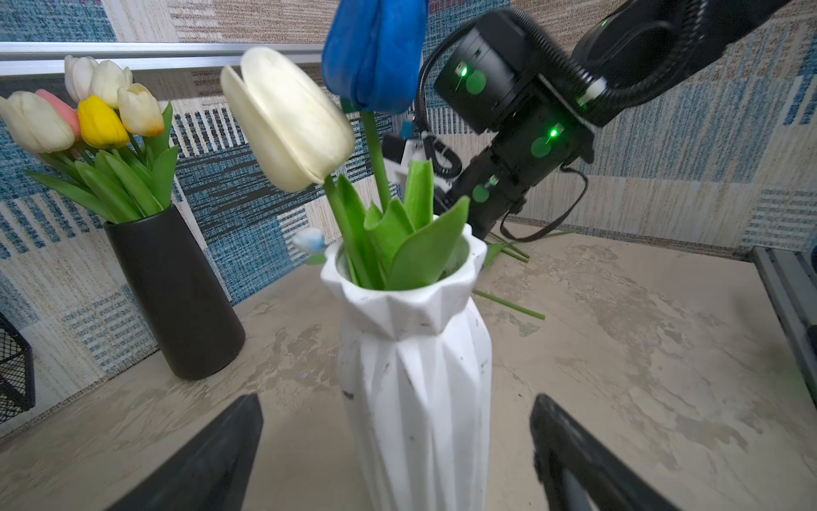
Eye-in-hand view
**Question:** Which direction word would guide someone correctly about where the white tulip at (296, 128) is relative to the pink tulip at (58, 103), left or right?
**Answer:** right

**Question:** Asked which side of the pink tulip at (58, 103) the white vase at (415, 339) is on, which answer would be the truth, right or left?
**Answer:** right

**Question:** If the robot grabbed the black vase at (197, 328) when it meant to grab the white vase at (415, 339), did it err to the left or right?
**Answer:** left

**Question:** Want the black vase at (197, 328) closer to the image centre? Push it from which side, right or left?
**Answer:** left

